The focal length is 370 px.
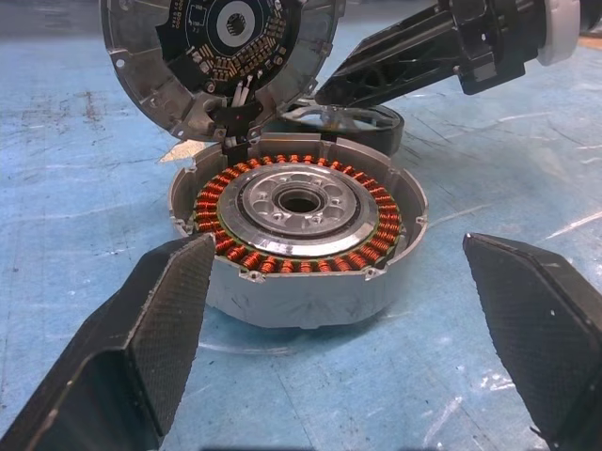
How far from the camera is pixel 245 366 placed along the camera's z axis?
0.389ft

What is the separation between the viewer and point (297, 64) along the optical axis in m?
0.16

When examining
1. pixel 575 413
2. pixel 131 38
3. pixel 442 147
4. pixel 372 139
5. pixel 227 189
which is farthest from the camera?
pixel 442 147

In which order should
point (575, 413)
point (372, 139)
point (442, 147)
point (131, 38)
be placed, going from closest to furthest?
1. point (575, 413)
2. point (131, 38)
3. point (372, 139)
4. point (442, 147)

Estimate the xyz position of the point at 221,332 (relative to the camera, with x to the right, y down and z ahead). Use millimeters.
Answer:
(-27, 36, 128)

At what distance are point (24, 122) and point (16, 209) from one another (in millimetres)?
100

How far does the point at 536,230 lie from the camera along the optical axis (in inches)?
7.25

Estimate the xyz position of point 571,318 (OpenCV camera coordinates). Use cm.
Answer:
(4.6, 1.6, 6.4)

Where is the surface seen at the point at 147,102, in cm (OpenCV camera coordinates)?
(-5.3, -4.3, 12.8)

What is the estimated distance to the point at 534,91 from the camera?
34.1 centimetres

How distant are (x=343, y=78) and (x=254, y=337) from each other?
13.5 centimetres

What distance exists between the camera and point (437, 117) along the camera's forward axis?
0.930ft

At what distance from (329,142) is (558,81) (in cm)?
33.1

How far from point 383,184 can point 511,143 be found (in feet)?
0.50

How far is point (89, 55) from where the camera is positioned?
344 mm

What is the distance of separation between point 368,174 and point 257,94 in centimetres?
5.8

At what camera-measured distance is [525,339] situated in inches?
2.98

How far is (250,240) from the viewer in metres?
0.12

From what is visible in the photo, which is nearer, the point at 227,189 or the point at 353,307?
the point at 353,307

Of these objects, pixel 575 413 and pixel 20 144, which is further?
pixel 20 144

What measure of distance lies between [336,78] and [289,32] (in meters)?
0.05

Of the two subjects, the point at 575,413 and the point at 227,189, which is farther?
the point at 227,189

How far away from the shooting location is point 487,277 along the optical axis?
0.09 meters
